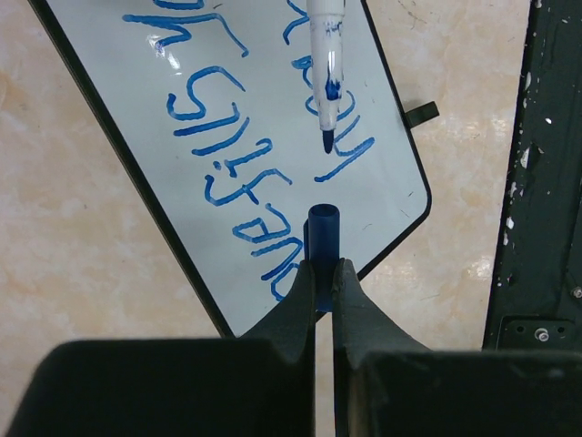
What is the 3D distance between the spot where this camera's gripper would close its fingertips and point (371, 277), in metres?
0.247

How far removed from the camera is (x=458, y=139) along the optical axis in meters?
0.334

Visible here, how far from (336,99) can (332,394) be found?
0.246 feet

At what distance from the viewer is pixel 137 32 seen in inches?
7.67

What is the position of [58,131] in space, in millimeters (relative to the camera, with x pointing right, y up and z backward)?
(-212, 80, -379)

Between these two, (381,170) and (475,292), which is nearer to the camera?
(381,170)

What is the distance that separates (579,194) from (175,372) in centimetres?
40.2

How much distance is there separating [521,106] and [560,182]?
0.079 m

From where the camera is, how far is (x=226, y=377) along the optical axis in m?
0.032

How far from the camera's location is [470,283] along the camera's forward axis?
1.220ft

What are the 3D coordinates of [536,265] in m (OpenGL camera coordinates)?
(0.235, -0.045, -0.354)

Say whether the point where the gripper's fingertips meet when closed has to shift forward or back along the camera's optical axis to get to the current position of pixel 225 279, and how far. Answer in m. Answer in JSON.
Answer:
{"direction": "forward", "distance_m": 0.067}

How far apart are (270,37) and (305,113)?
0.049 m

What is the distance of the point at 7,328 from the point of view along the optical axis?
0.454 m

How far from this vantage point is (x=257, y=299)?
22.7 cm

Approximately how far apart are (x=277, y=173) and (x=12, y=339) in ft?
1.321

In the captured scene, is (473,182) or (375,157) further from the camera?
(473,182)

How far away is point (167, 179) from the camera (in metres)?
0.201

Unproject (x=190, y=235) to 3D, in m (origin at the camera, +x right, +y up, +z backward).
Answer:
(-0.051, -0.009, -0.206)

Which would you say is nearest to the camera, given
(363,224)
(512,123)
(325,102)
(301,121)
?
(325,102)

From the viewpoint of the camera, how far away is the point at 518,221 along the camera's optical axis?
0.346 meters

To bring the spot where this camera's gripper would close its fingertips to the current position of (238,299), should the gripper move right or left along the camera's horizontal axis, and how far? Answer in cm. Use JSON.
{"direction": "left", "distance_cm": 4.3}

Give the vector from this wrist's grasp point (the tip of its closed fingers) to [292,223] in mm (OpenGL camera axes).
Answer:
(-13, 16, -94)

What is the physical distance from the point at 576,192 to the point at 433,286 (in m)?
0.156

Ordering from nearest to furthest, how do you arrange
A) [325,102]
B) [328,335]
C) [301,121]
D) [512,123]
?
[328,335]
[325,102]
[301,121]
[512,123]

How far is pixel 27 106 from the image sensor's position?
0.375 metres

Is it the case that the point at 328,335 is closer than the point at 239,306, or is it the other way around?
the point at 328,335
